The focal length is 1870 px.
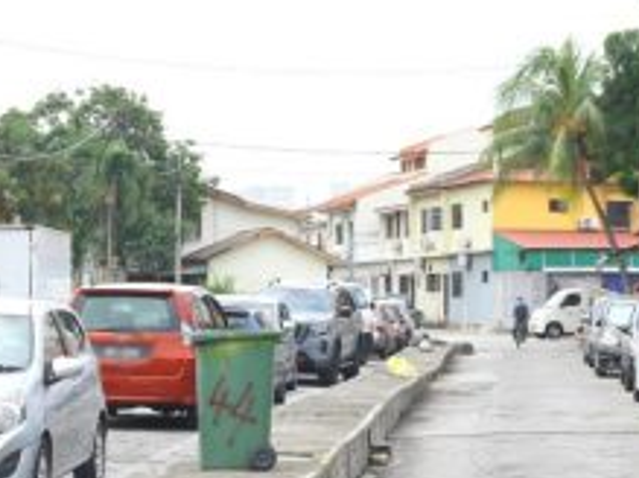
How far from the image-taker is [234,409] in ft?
47.6

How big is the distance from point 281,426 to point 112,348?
277 centimetres

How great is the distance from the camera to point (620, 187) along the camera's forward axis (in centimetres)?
7045

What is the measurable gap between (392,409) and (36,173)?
5028 centimetres

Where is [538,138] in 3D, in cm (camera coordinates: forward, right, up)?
(6503, 762, 350)

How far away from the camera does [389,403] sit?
23.5 meters

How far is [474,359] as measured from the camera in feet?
158

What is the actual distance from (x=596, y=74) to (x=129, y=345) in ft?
152

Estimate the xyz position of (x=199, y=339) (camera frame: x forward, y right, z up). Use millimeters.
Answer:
(14363, -920, -775)

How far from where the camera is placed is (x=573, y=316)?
223 feet

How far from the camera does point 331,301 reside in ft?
112

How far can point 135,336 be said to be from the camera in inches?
834

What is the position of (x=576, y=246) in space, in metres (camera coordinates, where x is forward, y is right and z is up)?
(78.27, 10.78, -0.31)

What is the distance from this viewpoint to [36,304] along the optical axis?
1464 cm

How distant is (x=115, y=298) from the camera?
21628mm

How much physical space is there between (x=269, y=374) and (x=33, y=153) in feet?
199

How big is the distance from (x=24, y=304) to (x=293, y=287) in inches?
827
